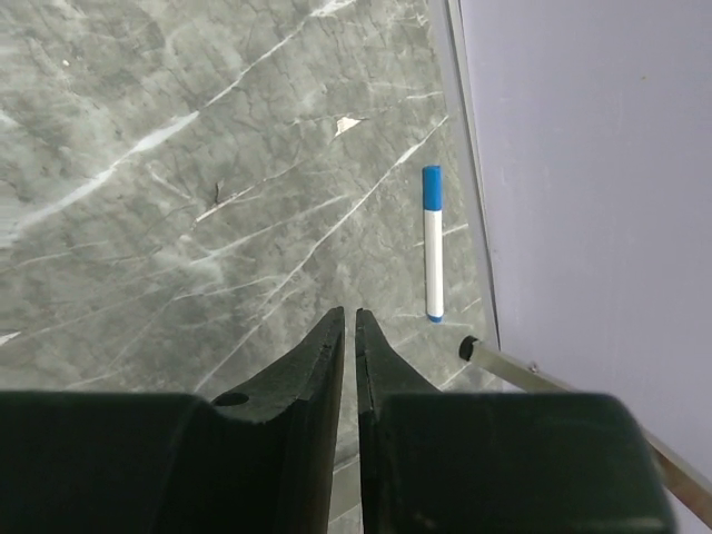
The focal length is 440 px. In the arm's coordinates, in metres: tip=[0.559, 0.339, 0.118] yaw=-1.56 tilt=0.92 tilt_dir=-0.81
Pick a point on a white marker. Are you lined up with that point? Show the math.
White marker: pixel (431, 172)
Where the gripper would land if lowered vertically: (220, 260)
Gap right in the picture ≈ 0.157 m
Gap up in the picture ≈ 0.032 m
Picture right, in the arm's axes = (cos(yaw), sin(yaw)) = (cos(-1.56), sin(-1.56)) = (0.011, -1.000)
Picture up, in the arm's axes = (-sin(yaw), cos(yaw)) = (1.000, 0.011)
Move = gap right * picture right + gap up * picture up = 0.157 * (0.011, -1.000) + 0.032 * (1.000, 0.011) = (0.034, -0.157) m
New position = tip + move = (0.559, 0.339) + (0.034, -0.157) = (0.593, 0.182) m
Length of the move = sqrt(0.034^2 + (-0.157)^2) = 0.161 m
Lined up (within 0.02 m)? 0.161 >= 0.02, so no
